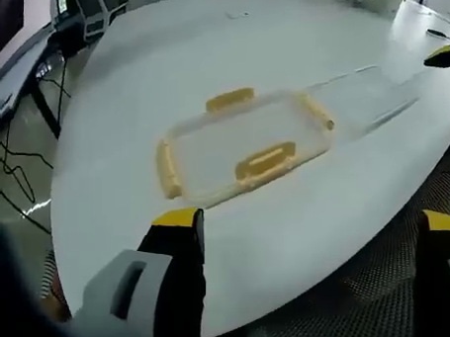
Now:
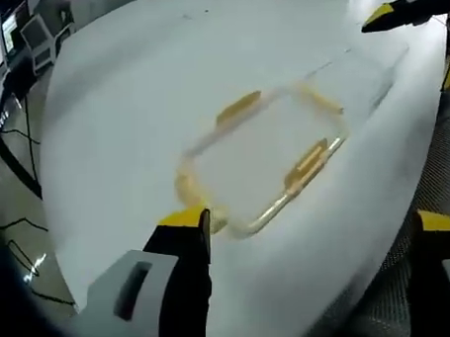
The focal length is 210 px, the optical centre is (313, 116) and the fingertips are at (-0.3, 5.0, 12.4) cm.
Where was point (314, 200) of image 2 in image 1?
[265, 198]
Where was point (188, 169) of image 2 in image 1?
[172, 141]
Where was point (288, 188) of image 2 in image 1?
[239, 179]
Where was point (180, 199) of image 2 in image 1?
[156, 162]
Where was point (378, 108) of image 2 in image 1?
[374, 130]
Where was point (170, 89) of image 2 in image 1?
[187, 76]
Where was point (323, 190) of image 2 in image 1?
[279, 193]
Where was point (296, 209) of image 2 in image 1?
[247, 200]
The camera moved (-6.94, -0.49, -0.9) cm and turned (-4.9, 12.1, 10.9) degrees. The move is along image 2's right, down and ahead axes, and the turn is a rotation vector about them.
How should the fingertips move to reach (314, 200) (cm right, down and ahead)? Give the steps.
Match in image 1: (265, 198)
Lens distortion: small
With the camera's turn undone = (265, 198) rotated by (4.9, -12.1, -10.9) degrees = (234, 195)
Shift in x = 234 - 314 = -80 px
Pixels from centre = 234 - 313 = -79 px
Depth = (focal length * move right - pixels from centre * move ahead) / shift = (210 * (-6.94) - (-79) * (-0.9)) / (-80) = (-1457.4 - 71.1) / (-80) = -1528.5 / (-80) = 19.1 cm
Right of the camera: about 0.0 cm
Down from the camera: about 8.0 cm
Offset = (right, down, depth) - fingertips = (0.0, 8.0, 19.1) - (-0.3, 5.0, 12.4) = (0.3, 3.0, 6.7) cm
Between the fingers? no
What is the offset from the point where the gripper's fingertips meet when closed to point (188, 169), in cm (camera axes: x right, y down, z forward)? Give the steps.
Match in image 1: (172, 141)
Lens distortion: too large to triangulate
Depth by eye: about 18.0 cm
Right of the camera: about -12.6 cm
Down from the camera: about 5.3 cm
Offset = (right, down, depth) - fingertips = (-12.6, 5.3, 18.0) - (-0.3, 5.0, 12.4) = (-12.3, 0.3, 5.6) cm
Between the fingers? no
